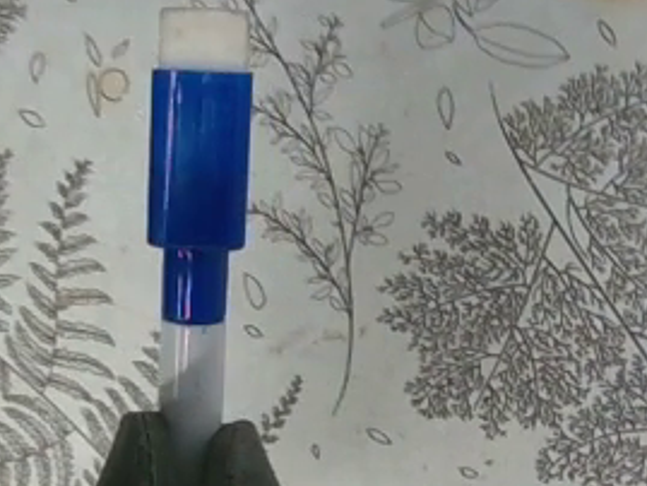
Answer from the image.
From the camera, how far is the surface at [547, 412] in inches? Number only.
9.3
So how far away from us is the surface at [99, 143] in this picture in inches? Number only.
9.6
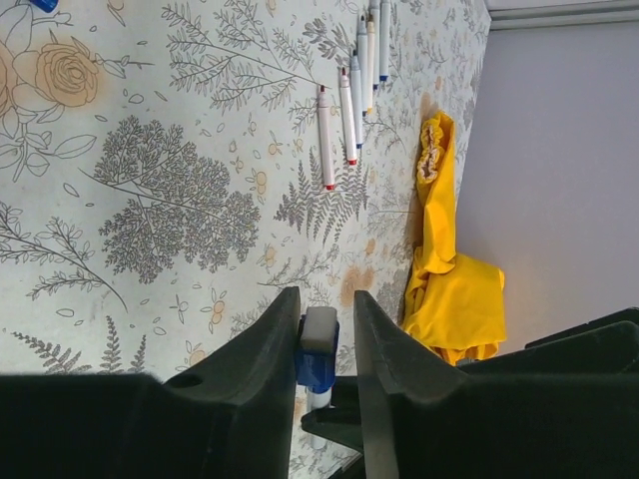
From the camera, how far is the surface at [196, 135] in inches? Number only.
10.2
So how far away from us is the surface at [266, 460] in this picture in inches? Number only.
2.8
